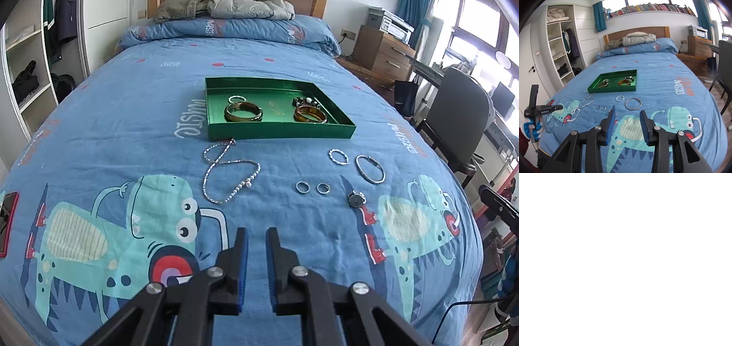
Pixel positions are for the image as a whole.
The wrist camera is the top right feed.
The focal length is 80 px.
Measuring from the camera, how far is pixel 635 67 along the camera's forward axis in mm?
724

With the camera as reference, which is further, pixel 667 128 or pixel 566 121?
pixel 566 121

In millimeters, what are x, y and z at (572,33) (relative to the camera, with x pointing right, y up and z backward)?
(-1148, 1187, -1087)

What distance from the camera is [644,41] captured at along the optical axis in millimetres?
1192

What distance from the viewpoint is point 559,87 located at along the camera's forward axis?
114.8cm

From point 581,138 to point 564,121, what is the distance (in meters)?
0.420

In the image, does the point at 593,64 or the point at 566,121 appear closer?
the point at 566,121

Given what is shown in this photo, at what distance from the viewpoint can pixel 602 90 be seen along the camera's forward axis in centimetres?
45.8

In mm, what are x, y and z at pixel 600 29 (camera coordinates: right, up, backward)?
(-684, 1526, -1550)

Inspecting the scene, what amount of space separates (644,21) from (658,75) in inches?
64.35

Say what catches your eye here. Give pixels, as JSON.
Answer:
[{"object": "silver bead necklace", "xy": [587, 102]}]

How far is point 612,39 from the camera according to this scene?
5.659 ft

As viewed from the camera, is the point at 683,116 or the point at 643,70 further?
the point at 643,70

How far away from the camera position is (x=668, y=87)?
0.404m

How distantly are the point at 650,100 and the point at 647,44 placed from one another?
4.037 feet

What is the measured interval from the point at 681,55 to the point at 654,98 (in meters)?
1.426

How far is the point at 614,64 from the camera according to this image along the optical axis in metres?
0.923

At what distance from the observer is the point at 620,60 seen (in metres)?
1.076
